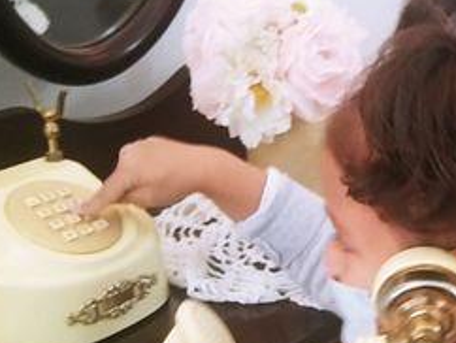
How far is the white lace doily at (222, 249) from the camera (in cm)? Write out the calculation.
Edge pixels: (190, 196), (315, 307)
Real size ≈ 13.8 cm
Size in the image = √((315 - 190)² + (307 - 196)²) = 167 px
Focal length ≈ 1030 px
Distance from the camera = focal length × real size / size in the image = 1030 × 13.8 / 167 = 85.1 cm
